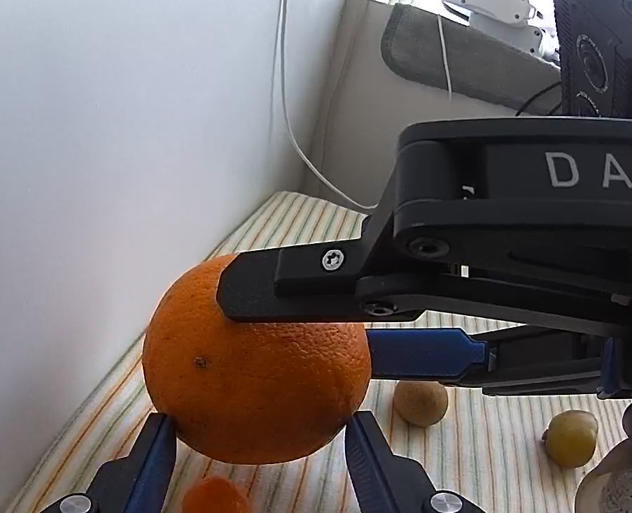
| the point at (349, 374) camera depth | 11.3 cm |
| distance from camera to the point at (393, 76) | 43.4 cm |
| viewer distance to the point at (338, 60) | 44.3 cm |
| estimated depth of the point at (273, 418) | 10.5 cm |
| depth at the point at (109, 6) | 10.2 cm |
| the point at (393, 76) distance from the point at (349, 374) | 40.0 cm |
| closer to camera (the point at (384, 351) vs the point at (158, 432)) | the point at (158, 432) |
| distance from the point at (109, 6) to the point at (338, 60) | 37.9 cm |
